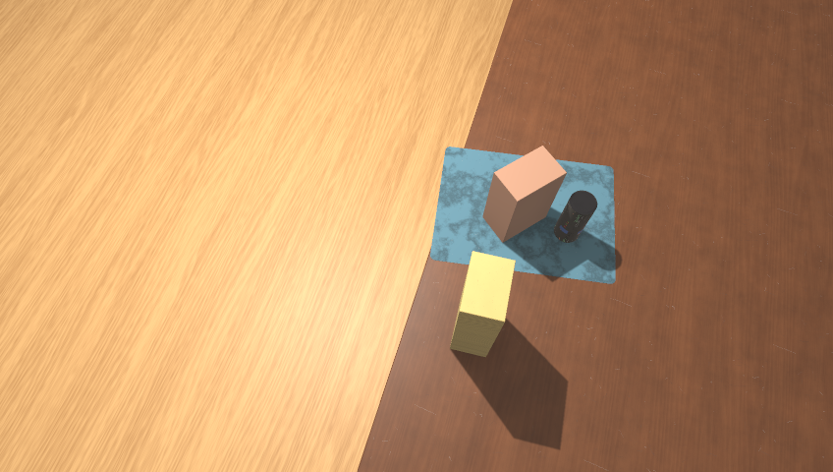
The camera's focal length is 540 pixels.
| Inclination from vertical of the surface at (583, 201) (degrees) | 90 |
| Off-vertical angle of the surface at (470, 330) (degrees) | 0 |
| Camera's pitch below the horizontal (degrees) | 64 |
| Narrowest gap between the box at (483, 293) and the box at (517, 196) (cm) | 14.1 |
